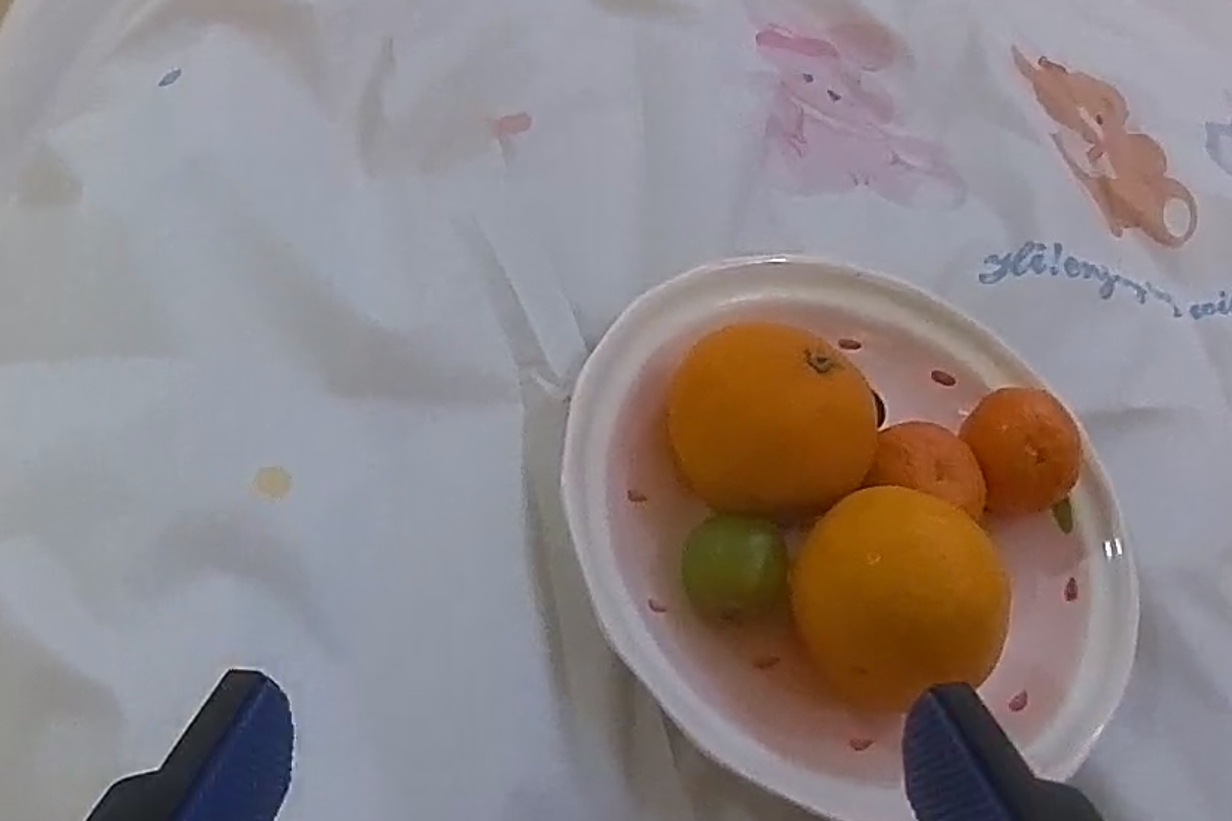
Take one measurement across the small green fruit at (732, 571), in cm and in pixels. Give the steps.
Real size: about 2.9 cm
Edges: (728, 620), (738, 517)
Size in pixels = sqrt((738 - 728)^2 + (620 - 517)^2) = 103 px
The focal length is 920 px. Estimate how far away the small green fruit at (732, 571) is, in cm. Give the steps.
Distance from the camera = focal length * real size / size in pixels = 920 * 2.9 / 103 = 25.9 cm
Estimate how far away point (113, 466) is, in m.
0.228
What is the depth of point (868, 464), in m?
0.261
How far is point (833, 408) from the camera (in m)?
0.250
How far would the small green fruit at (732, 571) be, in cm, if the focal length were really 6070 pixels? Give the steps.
Distance from the camera = focal length * real size / size in pixels = 6070 * 2.9 / 103 = 170.9 cm
